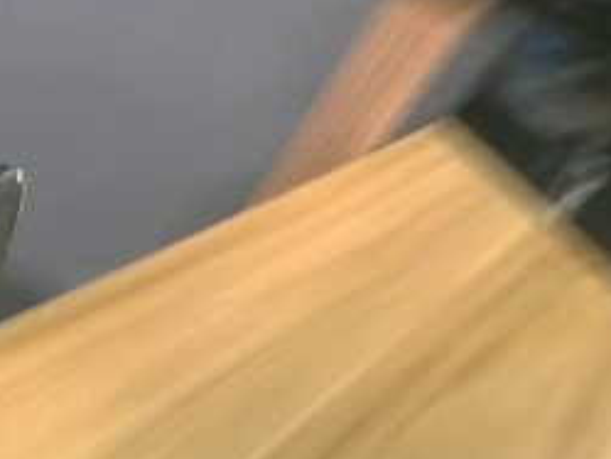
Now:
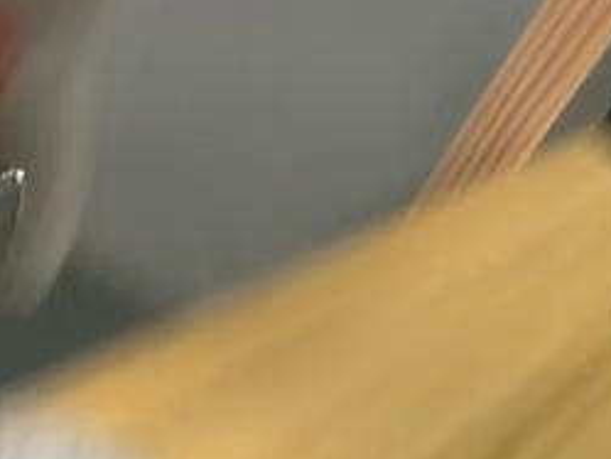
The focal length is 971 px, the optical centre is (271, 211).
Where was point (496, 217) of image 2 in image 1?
[342, 210]
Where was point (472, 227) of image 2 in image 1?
[317, 220]
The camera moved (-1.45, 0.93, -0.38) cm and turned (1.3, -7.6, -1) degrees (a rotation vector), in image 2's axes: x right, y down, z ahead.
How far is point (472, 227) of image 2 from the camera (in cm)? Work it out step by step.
In image 1: (317, 220)
Lens distortion: small
Without the rotation = (317, 220) rotated by (-1.3, 7.6, 1) degrees = (447, 244)
Shift in x = 447 - 472 = -25 px
Pixels from centre = 447 - 271 = 176 px
Depth = (focal length * move right - pixels from centre * move ahead) / shift = (971 * (-1.45) - 176 * (-0.38)) / (-25) = (-1407.95 - (-66.88)) / (-25) = -1341.07 / (-25) = 53.6 cm
